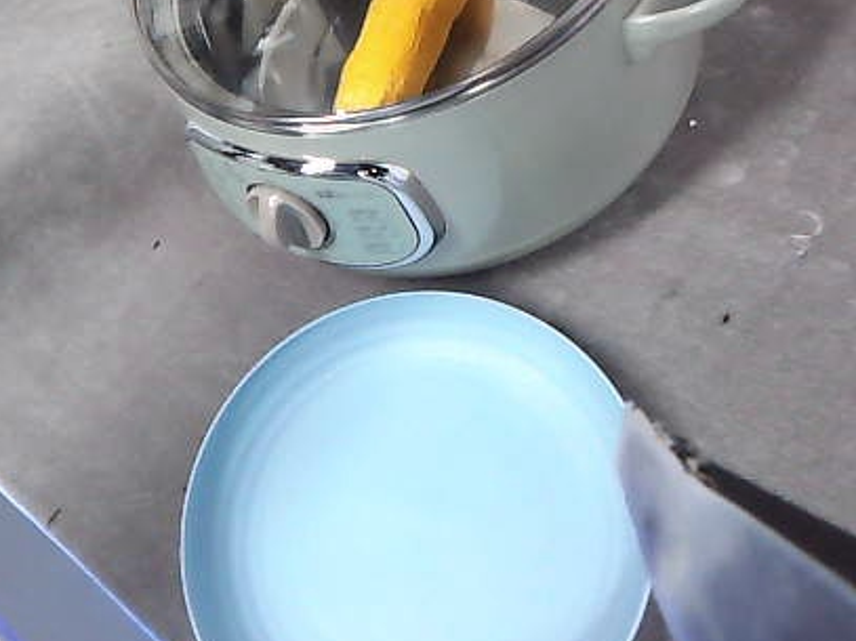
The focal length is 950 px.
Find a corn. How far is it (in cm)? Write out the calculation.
Pixel: (409, 13)
Edges: (371, 2), (446, 39)
Span in the image = sqrt((446 - 371)**2 + (39 - 2)**2) = 84 px
Actual span ~ 4.0 cm
Distance = focal length * actual span / span in the image = 950 * 4.0 / 84 = 45.2 cm
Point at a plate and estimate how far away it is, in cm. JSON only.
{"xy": [417, 526], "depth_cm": 40.4}
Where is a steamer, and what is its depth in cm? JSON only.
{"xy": [497, 164], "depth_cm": 37.1}
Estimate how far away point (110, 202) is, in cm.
57.7
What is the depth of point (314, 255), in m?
0.43
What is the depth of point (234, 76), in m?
0.46
